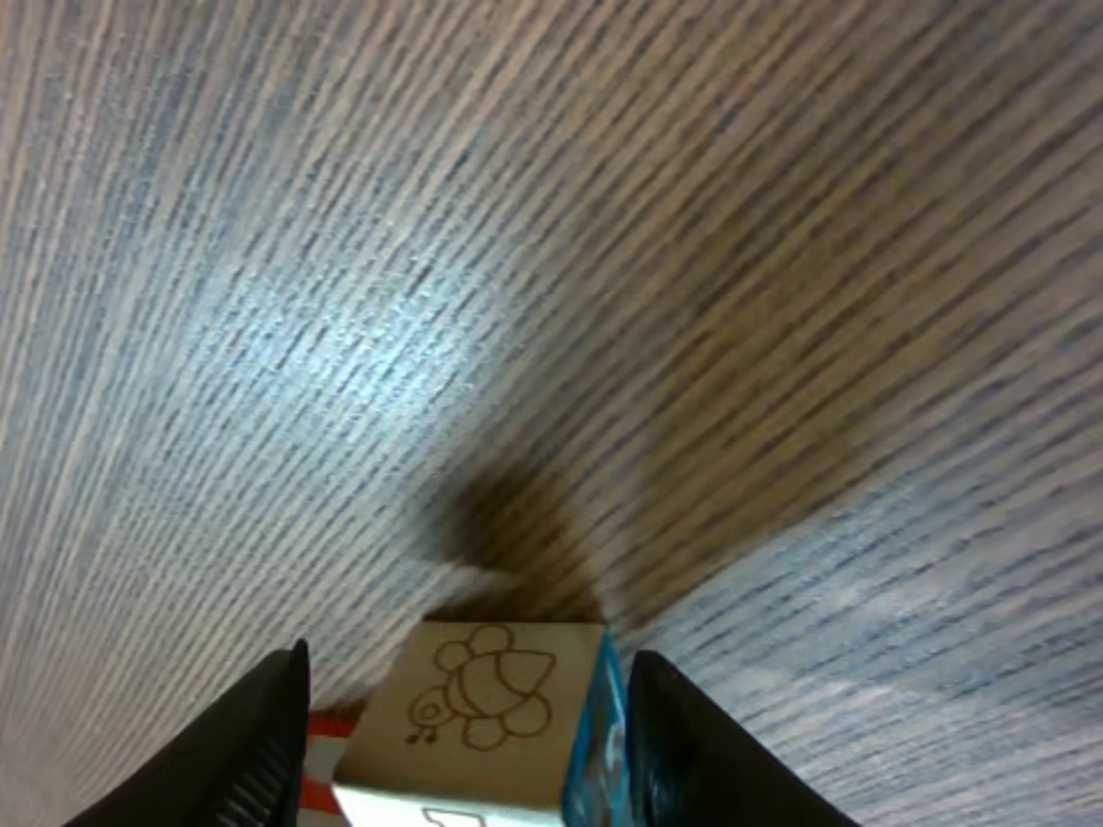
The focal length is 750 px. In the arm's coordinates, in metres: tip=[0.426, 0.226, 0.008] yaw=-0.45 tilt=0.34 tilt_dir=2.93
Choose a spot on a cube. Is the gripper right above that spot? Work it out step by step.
Cube: pixel (486, 747)
Where the gripper would land: (464, 685)
Gap right in the picture ≈ 0.005 m
Gap up in the picture ≈ -0.004 m
Picture right, in the arm's axes = (cos(yaw), sin(yaw)) = (cos(-0.45), sin(-0.45)) = (0.900, -0.435)
Picture up, in the arm's axes = (-sin(yaw), cos(yaw)) = (0.435, 0.900)
Move = gap right · picture right + gap up · picture up = 0.005 · (0.900, -0.435) + (-0.004) · (0.435, 0.900) = (0.003, -0.006) m
New position = tip + move = (0.426, 0.226) + (0.003, -0.006) = (0.429, 0.220) m
Distance to move = √(0.003² + (-0.006)²) = 0.007 m
Lined up (within 0.02 m)? 0.007 < 0.02, so yes
